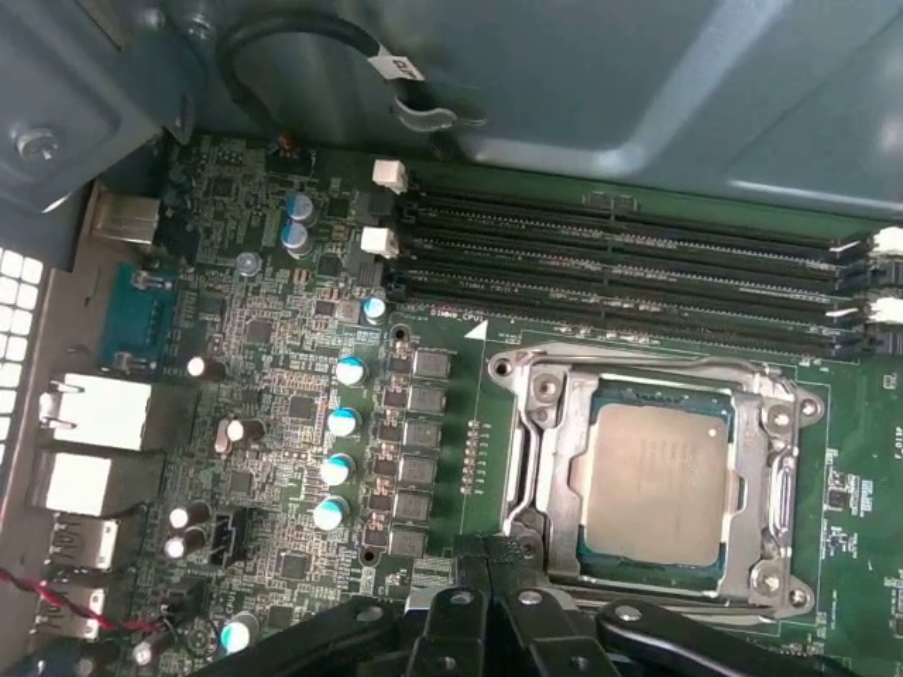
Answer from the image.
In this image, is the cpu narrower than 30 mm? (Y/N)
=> N
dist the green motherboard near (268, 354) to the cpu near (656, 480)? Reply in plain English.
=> Approximately 121 mm.
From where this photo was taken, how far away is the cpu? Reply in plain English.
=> About 160 mm.
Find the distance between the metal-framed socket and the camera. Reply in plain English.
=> Around 163 mm.
